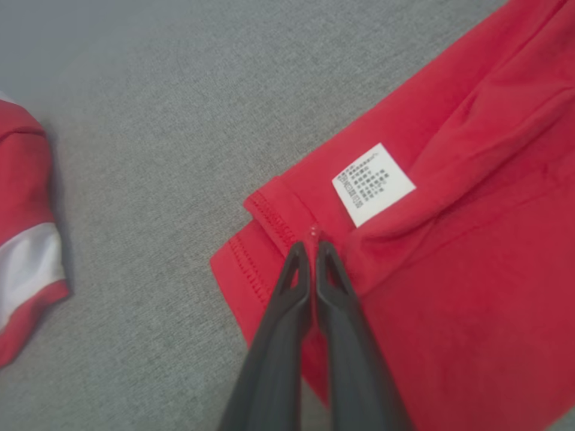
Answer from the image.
Between point column 444, row 158 and point column 48, row 106, which is nearer the lens?
=> point column 444, row 158
How far is point column 203, row 98 from me, looking through this camera? Answer in centimetres. Number only.
=> 19.8
How far is point column 220, row 364 from where the picture was taken? Answer in centimetres. Number only.
=> 13.5
Depth to point column 474, row 146, please. Answer in centimetres. Number only.
=> 11.0
i need the depth for point column 127, row 104
Answer in centimetres. Number only.
=> 22.5
what's the real distance point column 474, row 146 to point column 496, row 343
Answer in centimetres. Number only.
=> 7.5
How far is point column 496, row 343 from me, looking through this camera? Answer in centimetres. Number only.
=> 9.7
